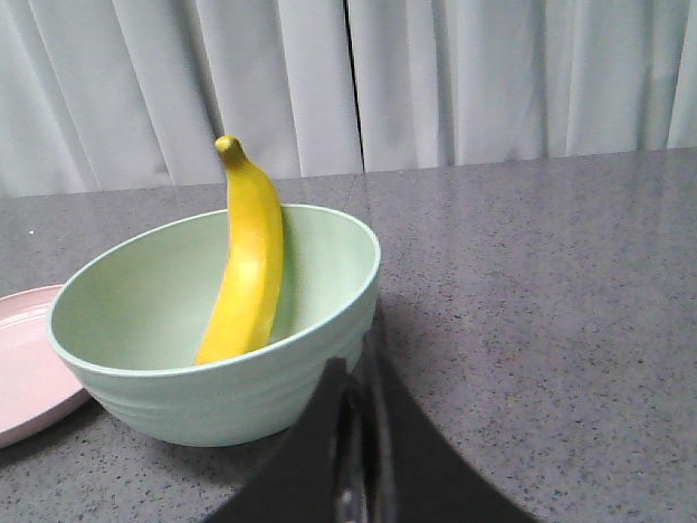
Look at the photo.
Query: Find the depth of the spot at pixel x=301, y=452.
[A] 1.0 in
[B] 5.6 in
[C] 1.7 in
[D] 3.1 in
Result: D
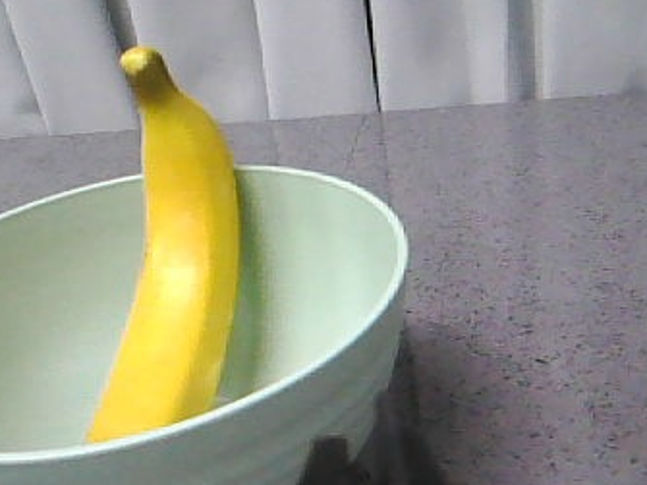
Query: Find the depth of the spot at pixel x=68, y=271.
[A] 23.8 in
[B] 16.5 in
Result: B
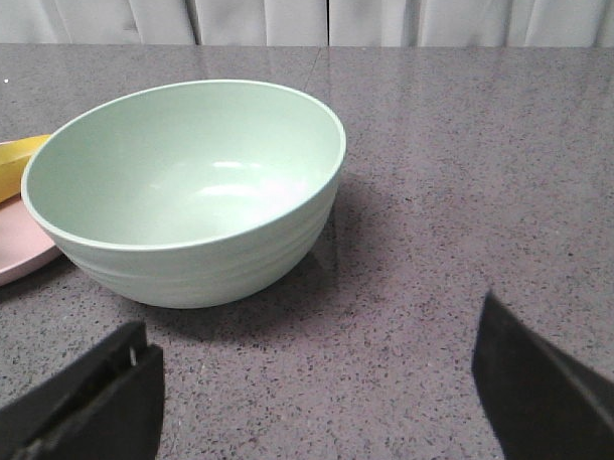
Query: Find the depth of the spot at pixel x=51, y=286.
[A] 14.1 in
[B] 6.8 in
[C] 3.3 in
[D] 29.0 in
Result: A
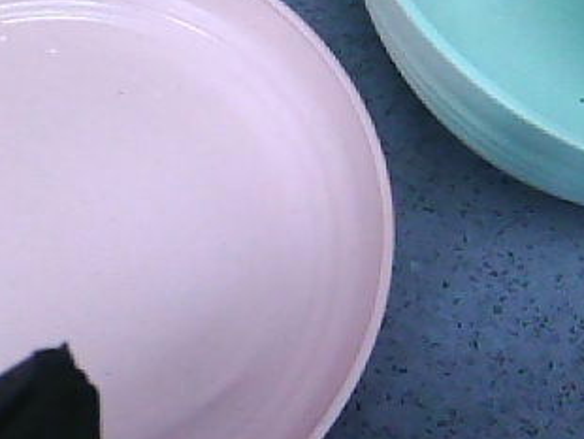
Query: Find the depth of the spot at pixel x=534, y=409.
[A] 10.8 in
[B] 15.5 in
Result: A
